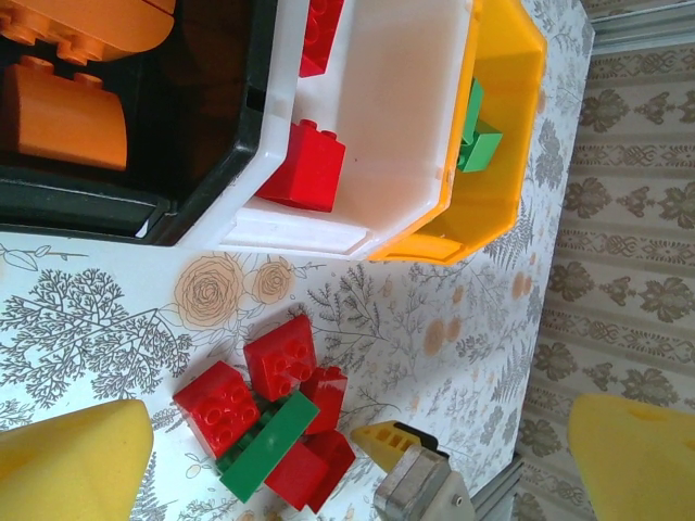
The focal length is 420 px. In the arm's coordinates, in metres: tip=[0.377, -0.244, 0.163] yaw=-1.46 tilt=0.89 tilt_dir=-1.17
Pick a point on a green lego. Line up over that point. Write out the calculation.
Green lego: pixel (252, 458)
Going straight down, the gripper lands at: (107, 295)
Error right in the picture ≈ 0.052 m
Error up in the picture ≈ -0.103 m
Picture right, in the arm's axes = (cos(yaw), sin(yaw)) = (cos(-1.46), sin(-1.46)) = (0.111, -0.994)
Picture up, in the arm's axes = (-sin(yaw), cos(yaw)) = (0.994, 0.111)
Move = error right × picture right + error up × picture up = 0.052 × (0.111, -0.994) + (-0.103) × (0.994, 0.111) = (-0.097, -0.063) m
Goal = tip + move = (0.377, -0.244) + (-0.097, -0.063) = (0.280, -0.307) m
Length of the move = √((-0.097)² + (-0.063)²) = 0.116 m
Lined up before the move (within 0.02 m)? 0.116 ≥ 0.02, so no
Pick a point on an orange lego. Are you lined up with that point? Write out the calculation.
Orange lego: pixel (57, 118)
Going straight down, the gripper lands at: (107, 295)
Error right in the picture ≈ -0.017 m
Error up in the picture ≈ 0.071 m
Picture right, in the arm's axes = (cos(yaw), sin(yaw)) = (cos(-1.46), sin(-1.46)) = (0.111, -0.994)
Picture up, in the arm's axes = (-sin(yaw), cos(yaw)) = (0.994, 0.111)
Move = error right × picture right + error up × picture up = -0.017 × (0.111, -0.994) + 0.071 × (0.994, 0.111) = (0.069, 0.025) m
Goal = tip + move = (0.377, -0.244) + (0.069, 0.025) = (0.446, -0.219) m
Length of the move = √(0.069² + 0.025²) = 0.073 m
Lined up (within 0.02 m)? 0.073 ≥ 0.02, so no
